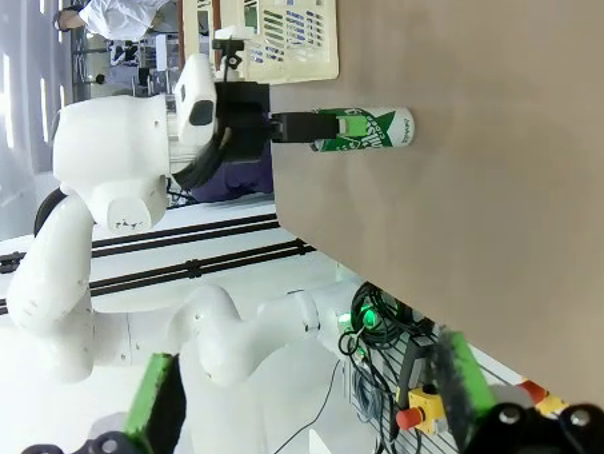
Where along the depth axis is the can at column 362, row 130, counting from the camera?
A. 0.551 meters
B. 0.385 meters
A.

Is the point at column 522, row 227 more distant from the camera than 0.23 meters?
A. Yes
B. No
A.

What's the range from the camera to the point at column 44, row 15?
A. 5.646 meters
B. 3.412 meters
A.

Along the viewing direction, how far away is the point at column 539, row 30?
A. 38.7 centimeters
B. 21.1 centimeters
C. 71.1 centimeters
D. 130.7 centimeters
A.

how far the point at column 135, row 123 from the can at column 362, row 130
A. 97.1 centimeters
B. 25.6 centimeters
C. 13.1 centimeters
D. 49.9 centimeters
B.

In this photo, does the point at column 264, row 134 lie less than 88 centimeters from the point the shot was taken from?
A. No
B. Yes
B.

